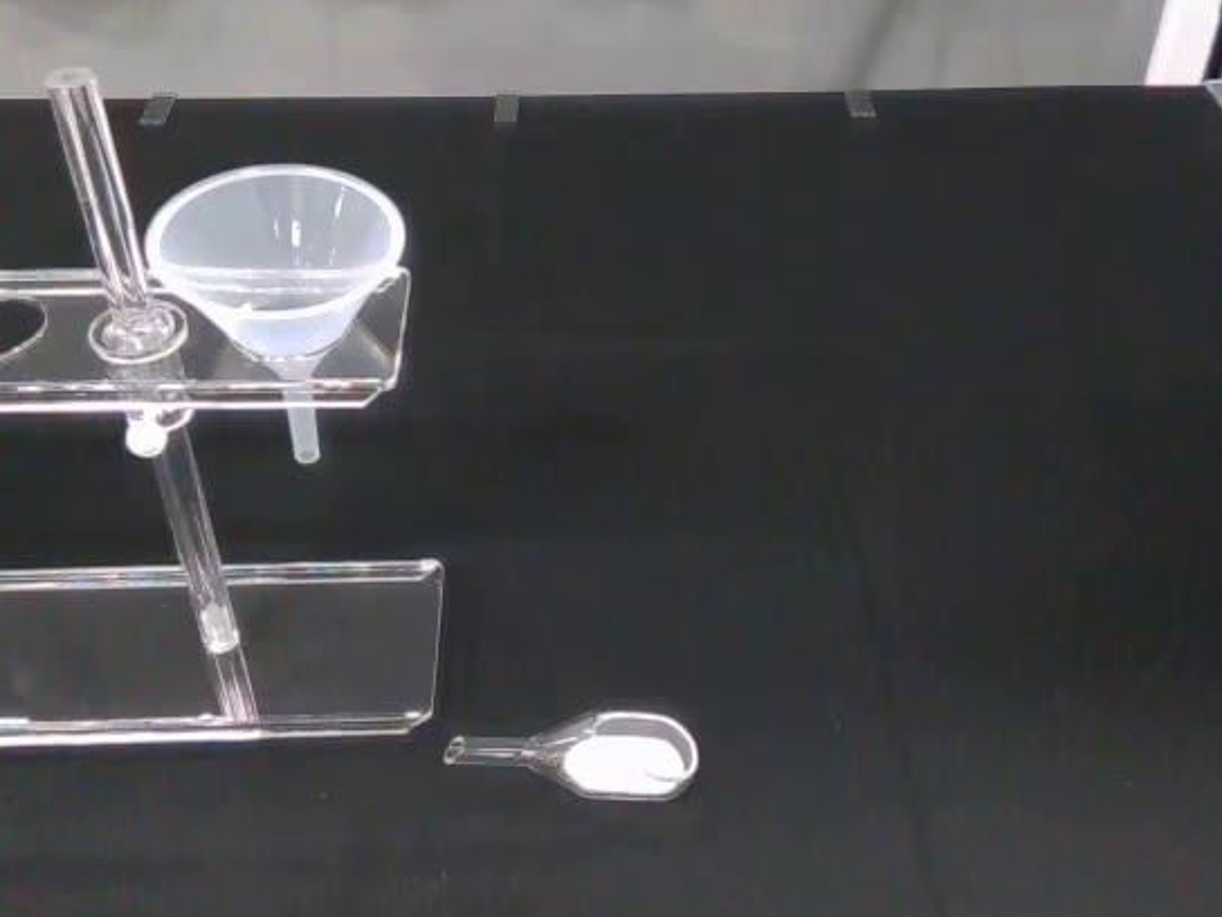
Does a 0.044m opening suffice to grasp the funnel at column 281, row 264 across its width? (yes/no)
no

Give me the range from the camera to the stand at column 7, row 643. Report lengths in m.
0.64m.

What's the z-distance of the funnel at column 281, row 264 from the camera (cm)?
Its depth is about 51cm.

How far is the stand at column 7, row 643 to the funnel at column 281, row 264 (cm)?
approx 25cm

